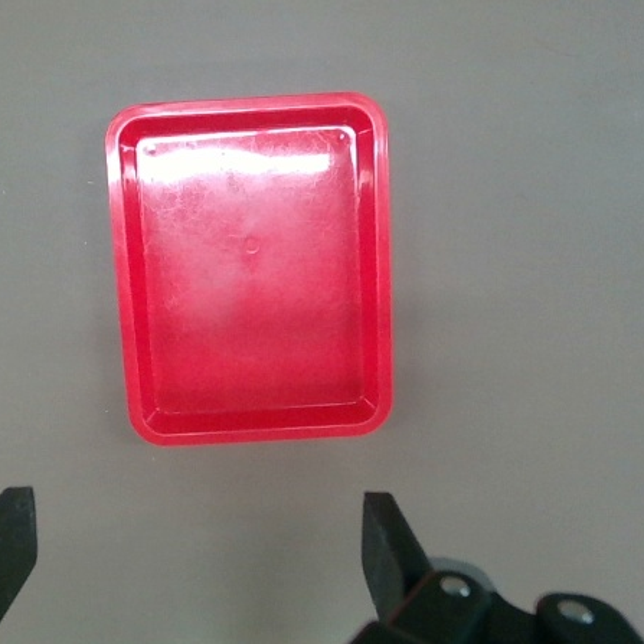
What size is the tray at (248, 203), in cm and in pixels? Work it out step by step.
True size ≈ 33.1 cm
Opposite edges: (244, 99), (264, 440)
Apparent size = sqrt((264 - 244)^2 + (440 - 99)^2) = 342 px
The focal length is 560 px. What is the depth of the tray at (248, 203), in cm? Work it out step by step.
Depth = focal length * true size / apparent size = 560 * 33.1 / 342 = 54.2 cm
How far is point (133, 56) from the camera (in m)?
0.536
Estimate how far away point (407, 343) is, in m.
0.575
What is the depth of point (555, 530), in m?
0.604
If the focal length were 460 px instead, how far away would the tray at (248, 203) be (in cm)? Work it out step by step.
Depth = focal length * true size / apparent size = 460 * 33.1 / 342 = 44.5 cm
